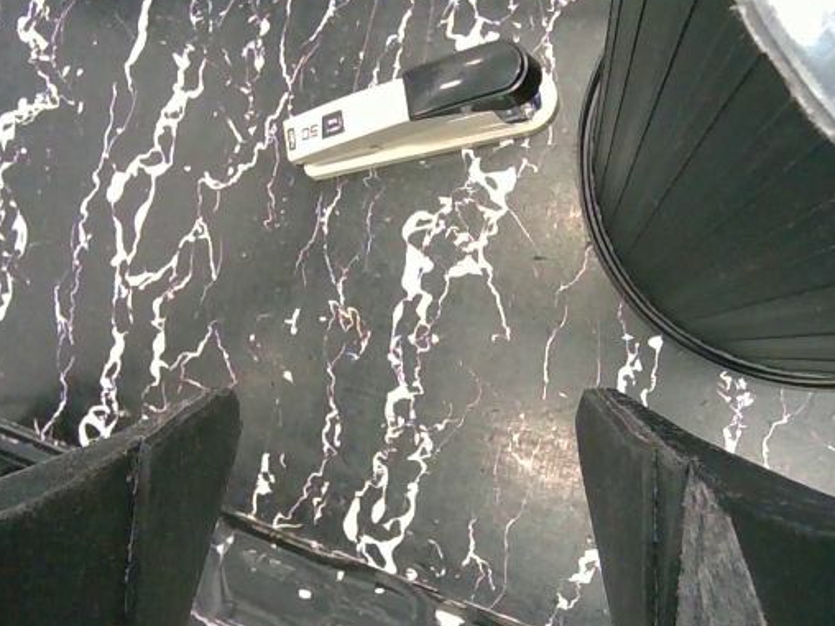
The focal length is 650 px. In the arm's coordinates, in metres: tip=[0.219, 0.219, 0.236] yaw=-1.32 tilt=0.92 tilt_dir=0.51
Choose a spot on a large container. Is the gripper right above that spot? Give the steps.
Large container: at (737, 206)
Going straight down, the gripper lands at: (542, 355)
Gap right in the image ≈ 0.070 m
Gap up in the image ≈ 0.041 m
Image right, in the arm's axes = (cos(yaw), sin(yaw)) = (cos(-1.32), sin(-1.32)) = (0.248, -0.969)
Image up, in the arm's axes = (-sin(yaw), cos(yaw)) = (0.969, 0.248)
Move = gap right * image right + gap up * image up = 0.070 * (0.248, -0.969) + 0.041 * (0.969, 0.248) = (0.057, -0.058) m
Goal = tip + move = (0.219, 0.219) + (0.057, -0.058) = (0.276, 0.161) m
Distance to move = sqrt(0.057^2 + (-0.058)^2) = 0.081 m
Lined up (within 0.02 m)? 0.081 >= 0.02, so no
